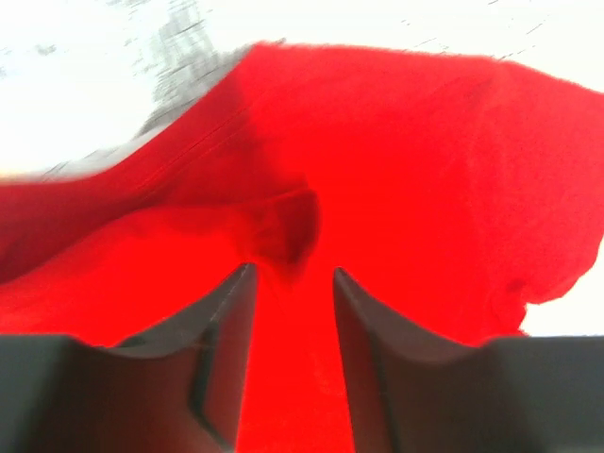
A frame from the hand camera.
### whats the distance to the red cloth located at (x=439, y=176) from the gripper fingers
It's 5 inches.

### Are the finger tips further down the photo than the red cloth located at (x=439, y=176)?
Yes.

